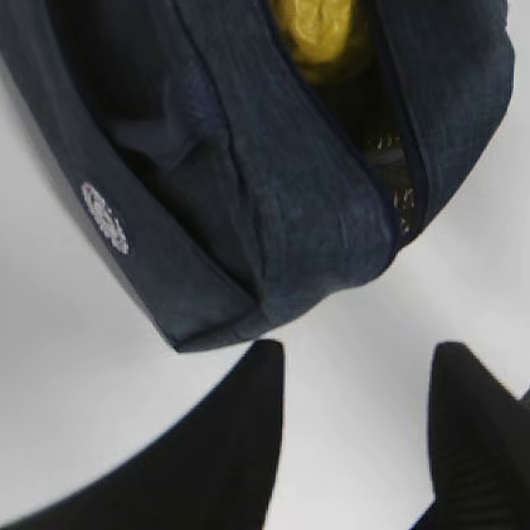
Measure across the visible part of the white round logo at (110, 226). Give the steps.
Physical size ≈ 3.3 cm
Endpoints: (83, 185), (128, 254)
Apparent size = √((128 - 83)² + (254 - 185)²) = 82 px
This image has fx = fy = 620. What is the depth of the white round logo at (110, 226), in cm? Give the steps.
Depth = focal length × physical size / apparent size = 620 × 3.3 / 82 = 25.0 cm
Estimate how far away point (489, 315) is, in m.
0.394
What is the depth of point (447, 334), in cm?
38.2
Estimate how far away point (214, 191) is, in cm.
17.2
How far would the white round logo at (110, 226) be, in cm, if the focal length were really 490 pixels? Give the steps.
Depth = focal length × physical size / apparent size = 490 × 3.3 / 82 = 19.7 cm
